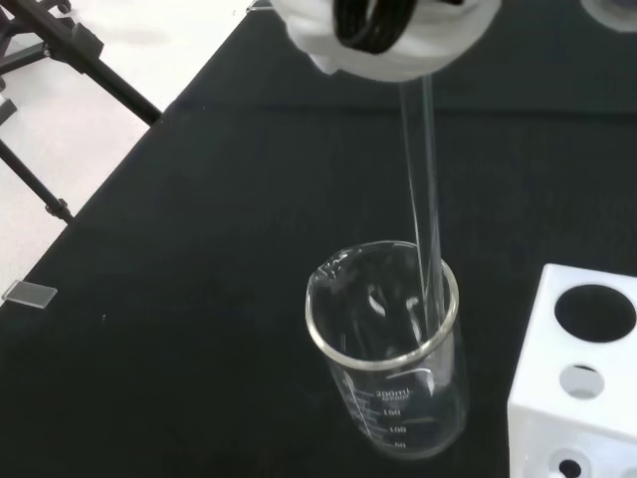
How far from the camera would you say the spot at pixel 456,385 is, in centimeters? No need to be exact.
Roughly 29 centimeters.
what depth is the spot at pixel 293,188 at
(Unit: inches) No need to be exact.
Roughly 19 inches.
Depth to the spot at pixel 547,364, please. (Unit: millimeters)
Roughly 237 millimeters.
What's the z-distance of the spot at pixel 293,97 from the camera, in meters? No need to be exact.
Roughly 0.57 meters.
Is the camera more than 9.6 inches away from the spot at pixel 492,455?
Yes.
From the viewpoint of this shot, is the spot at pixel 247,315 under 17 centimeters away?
No.
